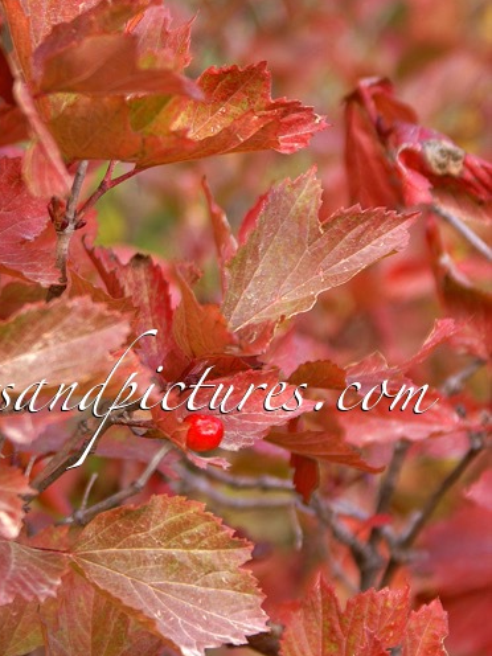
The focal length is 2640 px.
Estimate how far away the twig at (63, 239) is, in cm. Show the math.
Opposite edges: (77, 165), (60, 296)
Actual size: about 4.0 cm
Size in pixels = sqrt((77 - 60)^2 + (296 - 165)^2) = 132 px
Depth = focal length * actual size / size in pixels = 2640 * 4.0 / 132 = 80.0 cm
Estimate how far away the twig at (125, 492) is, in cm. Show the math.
Opposite edges: (68, 524), (171, 446)
Actual size: about 4.0 cm
Size in pixels = sqrt((171 - 68)^2 + (524 - 446)^2) = 129 px
Depth = focal length * actual size / size in pixels = 2640 * 4.0 / 129 = 81.9 cm
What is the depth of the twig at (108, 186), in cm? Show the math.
Opposite edges: (76, 214), (138, 167)
Actual size: about 2.3 cm
Size in pixels = sqrt((138 - 76)^2 + (214 - 167)^2) = 78 px
Depth = focal length * actual size / size in pixels = 2640 * 2.3 / 78 = 77.8 cm
